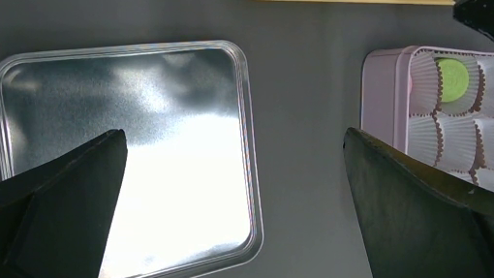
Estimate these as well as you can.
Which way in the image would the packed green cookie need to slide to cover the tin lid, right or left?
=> left
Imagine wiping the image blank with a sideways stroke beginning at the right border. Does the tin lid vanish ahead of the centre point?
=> no
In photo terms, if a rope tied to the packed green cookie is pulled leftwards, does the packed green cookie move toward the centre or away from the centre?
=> toward the centre
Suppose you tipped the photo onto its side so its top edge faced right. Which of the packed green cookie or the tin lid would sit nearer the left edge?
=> the tin lid
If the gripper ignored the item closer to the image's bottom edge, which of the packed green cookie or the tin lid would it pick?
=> the packed green cookie
